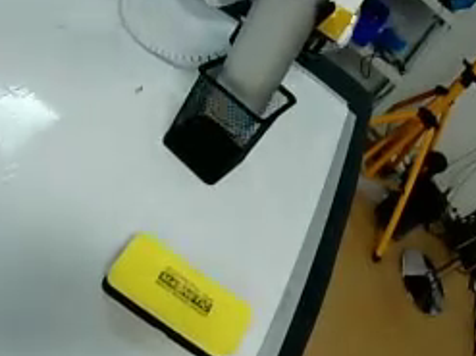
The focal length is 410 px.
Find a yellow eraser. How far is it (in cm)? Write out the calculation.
Pixel: (176, 299)
Opposite edges: (118, 257), (239, 342)
Size in pixels = sqrt((239 - 118)^2 + (342 - 257)^2) = 148 px
True size ≈ 11.0 cm
Distance from the camera = focal length * true size / size in pixels = 410 * 11.0 / 148 = 30.5 cm
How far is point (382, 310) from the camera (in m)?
1.591
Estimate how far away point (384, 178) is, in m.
1.983
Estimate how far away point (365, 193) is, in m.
1.988
